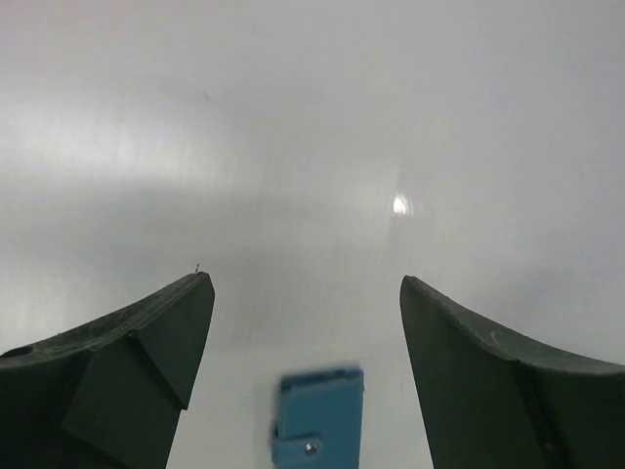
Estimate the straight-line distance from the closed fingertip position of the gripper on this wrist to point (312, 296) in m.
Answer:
0.163

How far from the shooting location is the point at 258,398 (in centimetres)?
30.3

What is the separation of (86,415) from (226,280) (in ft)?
0.696

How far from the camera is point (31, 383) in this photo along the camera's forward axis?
56 mm

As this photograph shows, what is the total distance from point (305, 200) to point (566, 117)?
1.017 ft

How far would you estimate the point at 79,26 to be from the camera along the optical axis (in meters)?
0.226

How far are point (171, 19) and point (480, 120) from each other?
0.894 ft

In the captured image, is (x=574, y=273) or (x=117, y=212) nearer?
(x=117, y=212)

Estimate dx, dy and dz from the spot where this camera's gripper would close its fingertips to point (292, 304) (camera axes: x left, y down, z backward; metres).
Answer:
(0.015, 0.036, -0.154)

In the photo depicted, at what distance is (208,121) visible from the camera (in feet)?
0.856

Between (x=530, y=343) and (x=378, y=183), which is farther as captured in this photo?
(x=378, y=183)

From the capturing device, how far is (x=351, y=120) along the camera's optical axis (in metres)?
0.302

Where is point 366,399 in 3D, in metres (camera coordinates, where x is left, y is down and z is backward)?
(-0.045, 0.146, -0.346)

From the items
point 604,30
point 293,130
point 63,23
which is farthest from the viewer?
point 604,30

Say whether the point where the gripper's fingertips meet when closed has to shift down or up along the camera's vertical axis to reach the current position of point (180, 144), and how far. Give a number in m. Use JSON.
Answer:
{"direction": "up", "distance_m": 0.079}

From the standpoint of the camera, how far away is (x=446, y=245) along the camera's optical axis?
358mm

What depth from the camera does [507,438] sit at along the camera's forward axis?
0.066m

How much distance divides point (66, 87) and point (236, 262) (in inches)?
5.98

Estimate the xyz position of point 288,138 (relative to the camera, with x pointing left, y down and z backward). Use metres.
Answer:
(0.021, -0.074, -0.284)

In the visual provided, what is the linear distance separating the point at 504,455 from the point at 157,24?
0.281m

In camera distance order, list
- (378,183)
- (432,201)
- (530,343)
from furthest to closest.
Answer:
(432,201)
(378,183)
(530,343)

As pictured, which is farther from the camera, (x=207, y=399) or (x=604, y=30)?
(x=604, y=30)

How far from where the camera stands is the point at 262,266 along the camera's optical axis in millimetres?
290

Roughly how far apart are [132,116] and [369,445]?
1.108 feet

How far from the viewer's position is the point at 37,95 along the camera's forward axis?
222 millimetres

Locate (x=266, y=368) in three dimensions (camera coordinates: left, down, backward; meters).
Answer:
(0.040, 0.103, -0.302)

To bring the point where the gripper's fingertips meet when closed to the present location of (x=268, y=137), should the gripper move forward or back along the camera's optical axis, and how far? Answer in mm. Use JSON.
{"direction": "forward", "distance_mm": 129}
